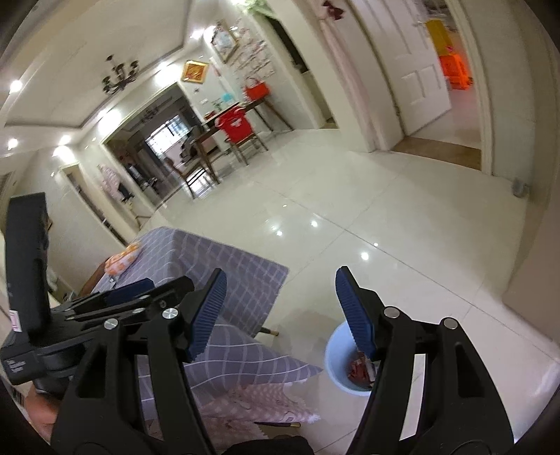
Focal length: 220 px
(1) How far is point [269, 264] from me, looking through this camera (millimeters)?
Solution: 656 millimeters
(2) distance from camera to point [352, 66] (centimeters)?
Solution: 114.2 centimeters
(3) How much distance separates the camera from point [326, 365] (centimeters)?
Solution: 45.9 centimeters
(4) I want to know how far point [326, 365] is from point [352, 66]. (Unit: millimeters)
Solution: 1603 millimeters
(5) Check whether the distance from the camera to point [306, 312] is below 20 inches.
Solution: no
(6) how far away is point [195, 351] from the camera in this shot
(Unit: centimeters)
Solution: 6.4 centimeters
